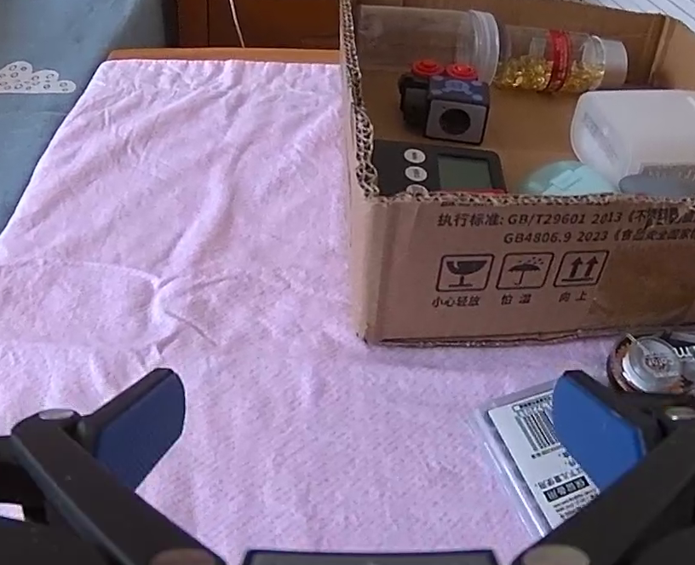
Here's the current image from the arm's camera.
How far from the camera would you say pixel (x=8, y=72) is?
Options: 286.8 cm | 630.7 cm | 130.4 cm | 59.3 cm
59.3 cm
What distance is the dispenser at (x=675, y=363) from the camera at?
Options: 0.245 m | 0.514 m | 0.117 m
0.245 m
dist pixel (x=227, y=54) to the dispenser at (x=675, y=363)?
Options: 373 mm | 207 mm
373 mm
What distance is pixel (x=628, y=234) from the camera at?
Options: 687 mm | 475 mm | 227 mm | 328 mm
227 mm
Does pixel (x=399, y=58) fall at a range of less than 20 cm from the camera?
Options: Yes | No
No
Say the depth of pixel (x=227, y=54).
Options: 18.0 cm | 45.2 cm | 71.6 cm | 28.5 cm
45.2 cm
